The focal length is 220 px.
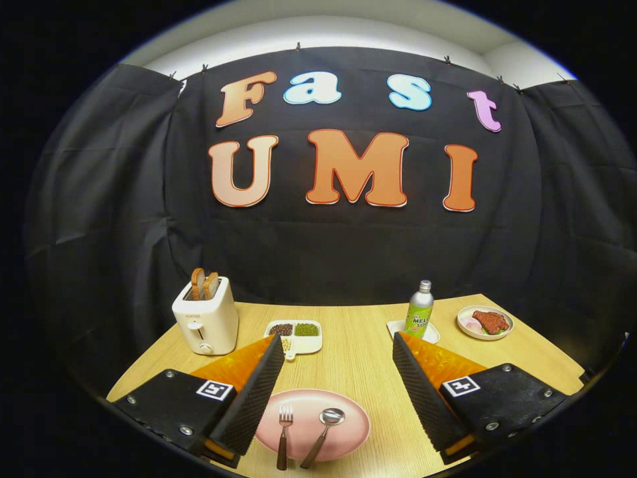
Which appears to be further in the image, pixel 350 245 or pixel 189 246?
pixel 189 246

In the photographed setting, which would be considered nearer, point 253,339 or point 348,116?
point 253,339

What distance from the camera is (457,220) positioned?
705mm

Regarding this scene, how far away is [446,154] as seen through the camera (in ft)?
2.151

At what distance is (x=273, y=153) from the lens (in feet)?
2.381

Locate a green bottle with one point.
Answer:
[419,309]

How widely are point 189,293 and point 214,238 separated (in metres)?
0.399

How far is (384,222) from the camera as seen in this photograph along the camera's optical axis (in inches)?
29.13

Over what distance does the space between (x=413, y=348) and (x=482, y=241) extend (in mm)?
859

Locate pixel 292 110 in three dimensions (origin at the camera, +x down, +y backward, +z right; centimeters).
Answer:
(-55.4, -68.0, -11.0)

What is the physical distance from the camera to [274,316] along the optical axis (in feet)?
2.095

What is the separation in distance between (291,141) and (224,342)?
2.447 ft

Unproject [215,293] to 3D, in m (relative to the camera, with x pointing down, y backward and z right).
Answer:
(0.147, -0.469, -0.250)

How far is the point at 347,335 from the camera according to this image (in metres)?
0.531

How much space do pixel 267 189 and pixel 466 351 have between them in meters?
0.857

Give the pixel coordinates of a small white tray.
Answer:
[396,328]

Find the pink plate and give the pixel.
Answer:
(348, 431)

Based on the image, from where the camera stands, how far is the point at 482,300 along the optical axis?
0.626m

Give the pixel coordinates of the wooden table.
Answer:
[358, 362]

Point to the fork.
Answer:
[284, 425]

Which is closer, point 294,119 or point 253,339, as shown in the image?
point 253,339

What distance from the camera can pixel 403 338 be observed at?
4.81 inches

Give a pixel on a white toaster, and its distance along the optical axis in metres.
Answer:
[206,318], 0.394 metres
